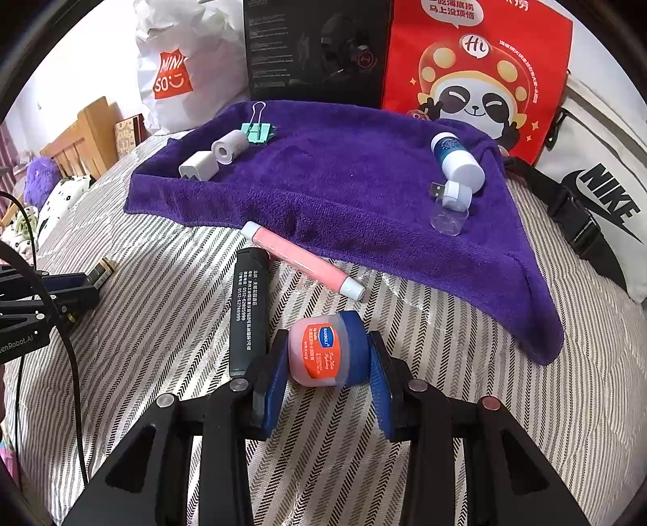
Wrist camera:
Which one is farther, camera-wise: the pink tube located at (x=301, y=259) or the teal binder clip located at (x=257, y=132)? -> teal binder clip
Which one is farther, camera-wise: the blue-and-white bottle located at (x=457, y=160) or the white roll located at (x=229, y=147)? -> white roll
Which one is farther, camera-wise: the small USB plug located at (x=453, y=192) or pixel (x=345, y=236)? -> small USB plug located at (x=453, y=192)
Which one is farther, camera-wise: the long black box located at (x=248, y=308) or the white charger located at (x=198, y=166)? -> white charger
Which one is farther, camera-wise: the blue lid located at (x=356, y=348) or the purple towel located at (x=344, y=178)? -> purple towel
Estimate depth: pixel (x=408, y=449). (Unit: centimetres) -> 9.2
